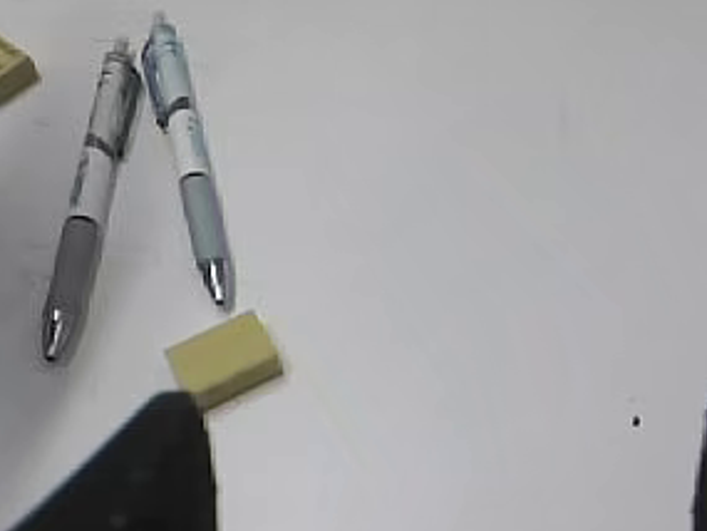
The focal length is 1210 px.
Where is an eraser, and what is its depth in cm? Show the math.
Location: (231, 361)
Opposite edges: (179, 385), (270, 341)
Span in pixels = √((270 - 179)² + (385 - 341)²) = 101 px
Actual span ≈ 2.9 cm
Distance from the camera = focal length × actual span / span in pixels = 1210 × 2.9 / 101 = 34.7 cm
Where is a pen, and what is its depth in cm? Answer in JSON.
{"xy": [115, 102], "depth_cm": 43.6}
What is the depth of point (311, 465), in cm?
35.1
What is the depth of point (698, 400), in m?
0.357
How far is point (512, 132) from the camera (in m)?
0.425
